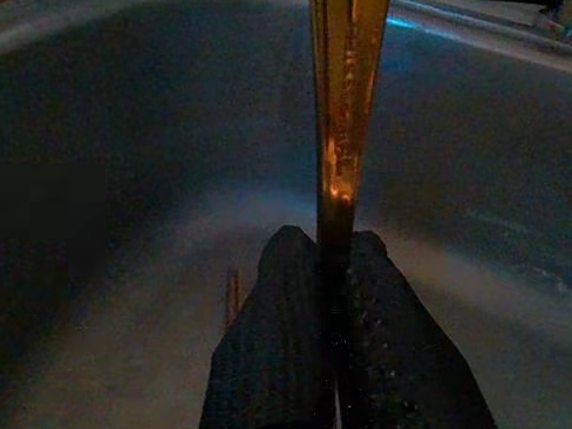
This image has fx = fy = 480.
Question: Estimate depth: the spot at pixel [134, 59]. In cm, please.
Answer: 23.6 centimetres.

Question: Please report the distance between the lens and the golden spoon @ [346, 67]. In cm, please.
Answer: 7.2 centimetres.

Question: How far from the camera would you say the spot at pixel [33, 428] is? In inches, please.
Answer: 9.4 inches.

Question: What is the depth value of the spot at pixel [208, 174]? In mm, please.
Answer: 312 millimetres.

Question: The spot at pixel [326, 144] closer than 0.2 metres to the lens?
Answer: Yes.

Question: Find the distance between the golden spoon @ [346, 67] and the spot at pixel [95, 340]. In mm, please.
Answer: 249 millimetres.

